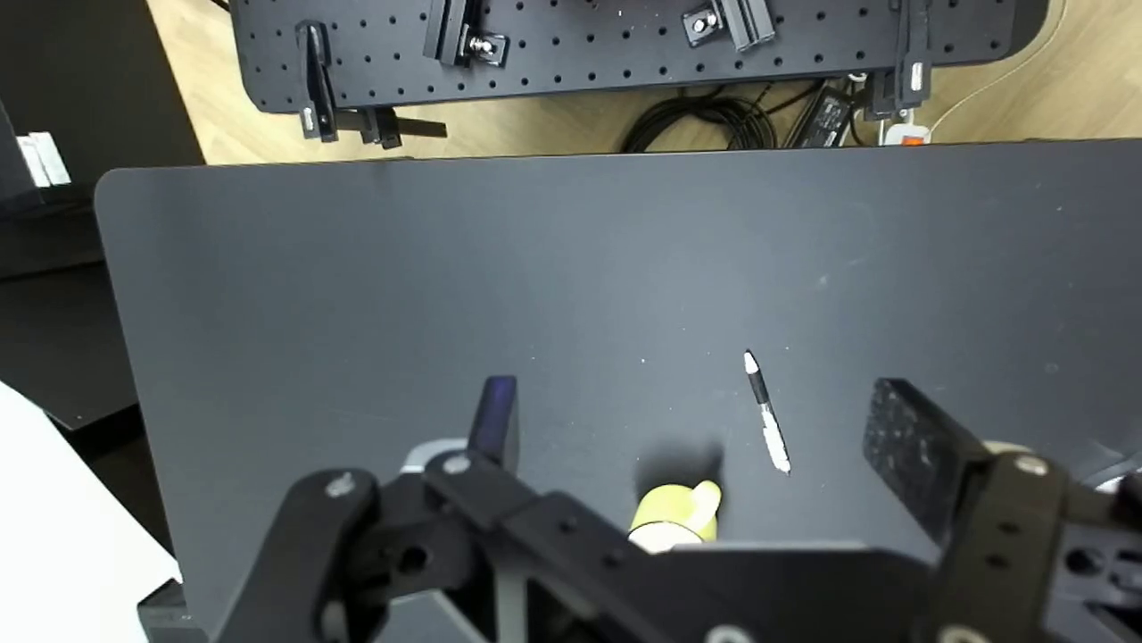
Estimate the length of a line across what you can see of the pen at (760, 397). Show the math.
Physical size ≈ 13.6 cm
Edges: (746, 351), (784, 473)
Apparent size = √((784 - 746)² + (473 - 351)²) = 128 px
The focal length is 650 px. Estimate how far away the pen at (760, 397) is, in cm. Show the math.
Depth = focal length · physical size / apparent size = 650 · 13.6 / 128 = 69.1 cm
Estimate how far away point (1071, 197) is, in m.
0.54
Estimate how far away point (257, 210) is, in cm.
75.1
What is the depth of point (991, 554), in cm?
8.7
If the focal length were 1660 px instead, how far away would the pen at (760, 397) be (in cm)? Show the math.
Depth = focal length · physical size / apparent size = 1660 · 13.6 / 128 = 176.4 cm
